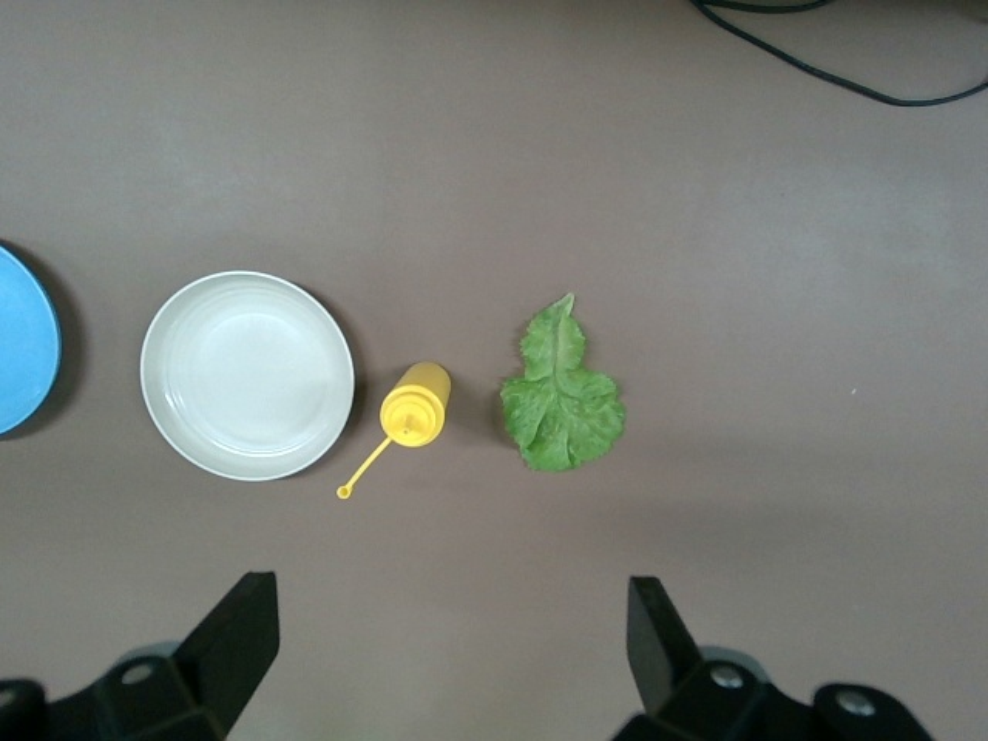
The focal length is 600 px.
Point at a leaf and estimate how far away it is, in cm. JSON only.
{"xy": [564, 409], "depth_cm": 57.5}
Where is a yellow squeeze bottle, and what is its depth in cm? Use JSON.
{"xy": [412, 409], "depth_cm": 43.5}
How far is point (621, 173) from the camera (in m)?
0.557
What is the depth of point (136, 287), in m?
0.566
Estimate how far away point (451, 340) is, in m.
0.578
